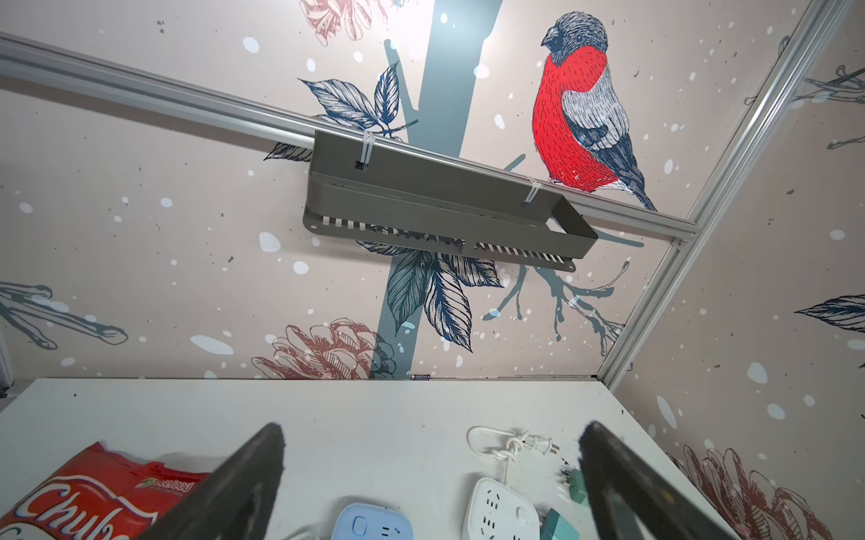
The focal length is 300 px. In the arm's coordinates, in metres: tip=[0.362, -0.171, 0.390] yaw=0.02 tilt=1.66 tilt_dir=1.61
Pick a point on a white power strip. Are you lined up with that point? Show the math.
White power strip: at (500, 514)
Going straight down, the gripper lands: below the picture
Offset right in the picture ≈ 0.197 m
Offset up in the picture ≈ 0.202 m
Picture right, in the arm's axes = (cos(yaw), sin(yaw)) = (cos(0.02), sin(0.02)) = (1.000, 0.020)
Picture up, in the arm's axes = (-sin(yaw), cos(yaw)) = (-0.020, 1.000)
Move = offset right · picture right + offset up · picture up = 0.197 · (1.000, 0.020) + 0.202 · (-0.020, 1.000) = (0.193, 0.206) m
Goal = tip + move = (0.362, -0.171) + (0.193, 0.206) = (0.555, 0.035) m
Length of the move = √(0.193² + 0.206²) = 0.282 m
Lined up (within 0.02 m)? 0.282 ≥ 0.02, so no
